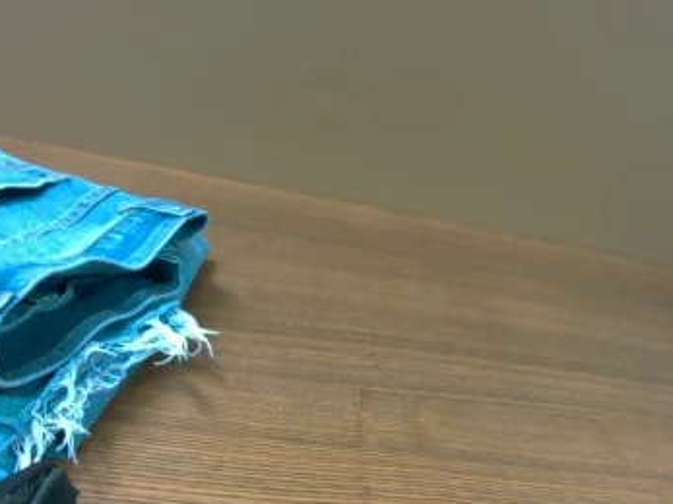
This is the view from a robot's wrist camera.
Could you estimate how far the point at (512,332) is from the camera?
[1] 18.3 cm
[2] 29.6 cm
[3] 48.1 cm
[3]
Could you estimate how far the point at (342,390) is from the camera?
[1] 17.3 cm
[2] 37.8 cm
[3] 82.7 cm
[2]
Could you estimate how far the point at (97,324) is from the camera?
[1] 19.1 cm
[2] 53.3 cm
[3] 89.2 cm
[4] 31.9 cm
[4]
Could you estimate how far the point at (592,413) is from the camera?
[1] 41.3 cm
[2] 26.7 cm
[1]
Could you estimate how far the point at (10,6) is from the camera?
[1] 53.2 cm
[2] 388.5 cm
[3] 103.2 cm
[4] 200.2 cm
[1]
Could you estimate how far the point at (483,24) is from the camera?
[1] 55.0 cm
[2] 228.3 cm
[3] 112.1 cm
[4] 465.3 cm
[1]
